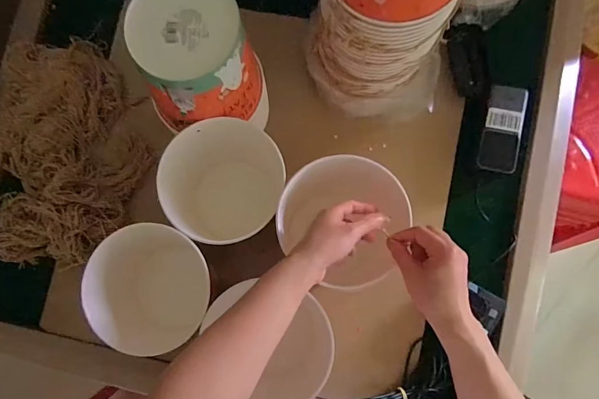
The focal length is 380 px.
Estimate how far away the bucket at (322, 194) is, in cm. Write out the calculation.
Edges: (276, 222), (412, 222)
Real span ~ 18.7 cm
Apparent span = 412 - 276 = 136 px
Depth = focal length * real span / apparent span = 380 * 18.7 / 136 = 52.2 cm
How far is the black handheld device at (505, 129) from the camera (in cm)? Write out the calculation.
Edges: (509, 86), (494, 172)
Real span ~ 12.7 cm
Apparent span = sqrt((509 - 494)**2 + (172 - 86)**2) = 87 px
Depth = focal length * real span / apparent span = 380 * 12.7 / 87 = 55.5 cm
